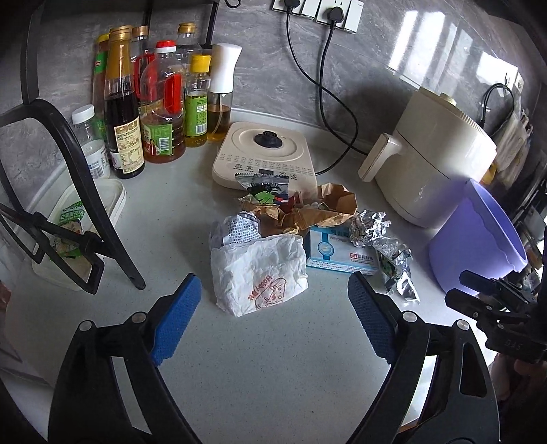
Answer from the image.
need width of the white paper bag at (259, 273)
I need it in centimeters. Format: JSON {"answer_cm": 9.7}
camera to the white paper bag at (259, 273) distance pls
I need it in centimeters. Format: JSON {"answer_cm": 20.7}
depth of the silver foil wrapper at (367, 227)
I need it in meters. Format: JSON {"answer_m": 0.248}
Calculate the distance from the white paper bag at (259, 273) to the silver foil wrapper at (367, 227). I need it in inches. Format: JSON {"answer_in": 5.8}
